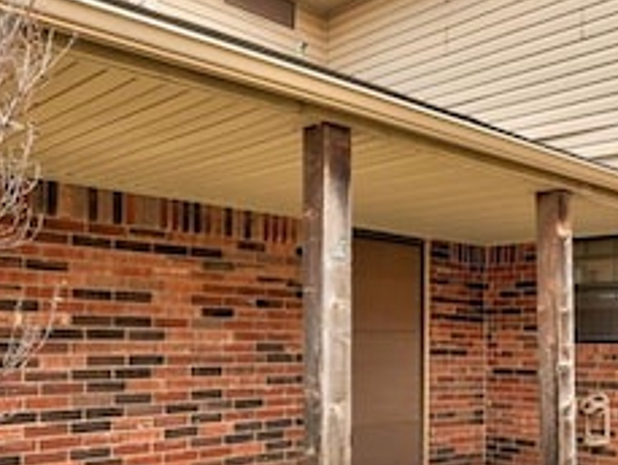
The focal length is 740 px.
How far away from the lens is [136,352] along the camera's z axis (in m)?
5.23

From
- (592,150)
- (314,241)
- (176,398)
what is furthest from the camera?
(592,150)

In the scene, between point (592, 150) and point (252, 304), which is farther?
point (592, 150)

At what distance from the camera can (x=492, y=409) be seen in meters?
7.53

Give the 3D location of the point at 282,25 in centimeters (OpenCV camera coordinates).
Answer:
(-27, -248, 981)

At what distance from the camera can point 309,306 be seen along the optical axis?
133 inches

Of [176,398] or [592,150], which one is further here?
[592,150]

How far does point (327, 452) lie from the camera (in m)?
3.25

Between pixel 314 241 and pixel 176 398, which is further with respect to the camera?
pixel 176 398

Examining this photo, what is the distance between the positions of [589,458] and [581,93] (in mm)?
3463

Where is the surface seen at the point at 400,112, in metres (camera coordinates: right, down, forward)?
(0.44, -0.53, 3.51)

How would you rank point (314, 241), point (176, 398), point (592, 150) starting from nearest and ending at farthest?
point (314, 241)
point (176, 398)
point (592, 150)

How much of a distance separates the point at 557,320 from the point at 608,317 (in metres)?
2.12

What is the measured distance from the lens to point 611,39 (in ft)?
22.8

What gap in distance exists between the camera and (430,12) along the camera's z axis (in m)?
8.79

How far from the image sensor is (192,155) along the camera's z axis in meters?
4.21

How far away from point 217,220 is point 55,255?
124 centimetres

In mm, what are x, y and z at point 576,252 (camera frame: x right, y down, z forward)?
(2538, 203, 6816)

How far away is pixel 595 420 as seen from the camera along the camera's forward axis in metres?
6.25

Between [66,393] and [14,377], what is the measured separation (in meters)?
0.32

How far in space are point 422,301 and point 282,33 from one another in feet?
13.8

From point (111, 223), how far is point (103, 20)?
274cm

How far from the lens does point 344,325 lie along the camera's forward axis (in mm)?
3374
